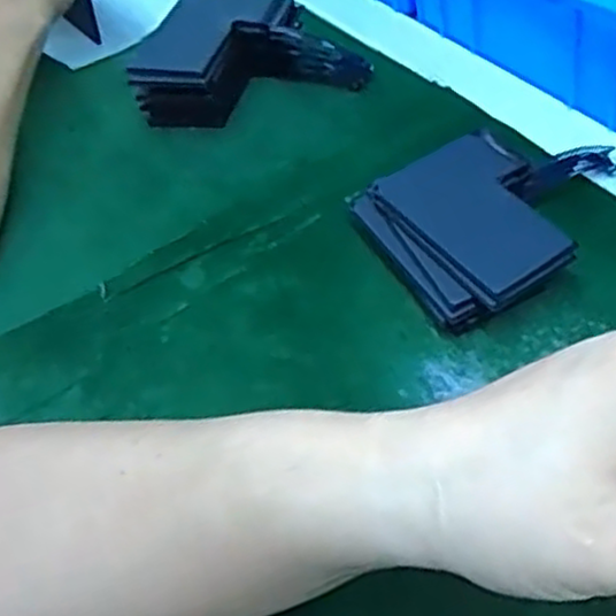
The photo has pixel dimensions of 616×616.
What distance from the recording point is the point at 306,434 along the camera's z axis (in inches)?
9.67

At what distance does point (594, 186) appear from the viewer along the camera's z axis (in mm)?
404

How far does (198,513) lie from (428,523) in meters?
0.067

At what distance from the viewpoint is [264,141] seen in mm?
484

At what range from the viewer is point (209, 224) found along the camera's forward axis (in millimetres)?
434

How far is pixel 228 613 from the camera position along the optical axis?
260 mm

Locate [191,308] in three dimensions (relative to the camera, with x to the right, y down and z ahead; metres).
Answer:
(-0.055, -0.001, 0.405)

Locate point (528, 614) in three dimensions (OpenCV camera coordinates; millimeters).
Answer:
(73, 100, 284)

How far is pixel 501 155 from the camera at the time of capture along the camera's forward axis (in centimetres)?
40.5

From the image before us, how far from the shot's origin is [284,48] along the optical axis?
1.600ft

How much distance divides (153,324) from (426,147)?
0.543ft

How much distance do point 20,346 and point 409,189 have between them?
0.199 meters

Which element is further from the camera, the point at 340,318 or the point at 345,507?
the point at 340,318

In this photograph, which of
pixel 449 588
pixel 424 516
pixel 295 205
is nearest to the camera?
pixel 424 516

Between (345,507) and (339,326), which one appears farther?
(339,326)

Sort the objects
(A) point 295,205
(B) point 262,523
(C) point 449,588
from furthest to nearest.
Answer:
(A) point 295,205
(C) point 449,588
(B) point 262,523

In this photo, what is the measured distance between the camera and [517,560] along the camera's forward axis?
0.677ft

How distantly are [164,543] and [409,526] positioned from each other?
7.2 cm

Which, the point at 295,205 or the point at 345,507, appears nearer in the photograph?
the point at 345,507

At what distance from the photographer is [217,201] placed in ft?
1.471

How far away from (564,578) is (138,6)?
0.533 m

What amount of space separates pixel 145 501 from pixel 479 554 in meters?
0.098

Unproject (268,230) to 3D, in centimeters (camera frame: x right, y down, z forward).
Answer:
(-2.0, -4.0, 42.7)
